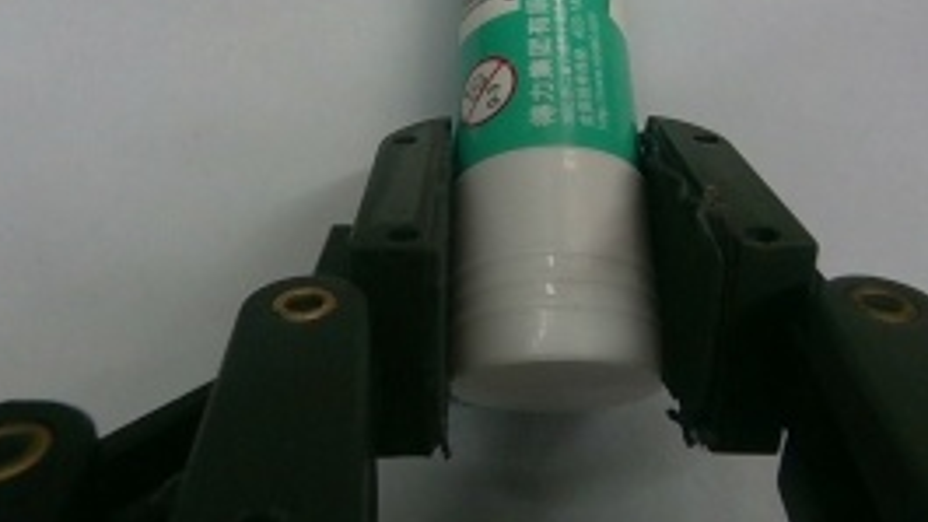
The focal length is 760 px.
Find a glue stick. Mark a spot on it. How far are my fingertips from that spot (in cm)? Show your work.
Where the fingertips would meet: at (540, 209), depth ≈ 11.4 cm
Glue stick: at (551, 320), depth ≈ 7.4 cm
Forward = object depth - fingertip depth = 7.4 - 11.4 = -4.0 cm
Right of the fingertips ≈ -0.2 cm
Down from the fingertips ≈ 0.8 cm
Distance = sqrt(forward^2 + right^2 + down^2) = sqrt((-4.0)^2 + (-0.2)^2 + 0.8^2) = 4.1 cm
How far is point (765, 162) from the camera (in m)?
0.121
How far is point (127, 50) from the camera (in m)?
0.131
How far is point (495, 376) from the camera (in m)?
0.077
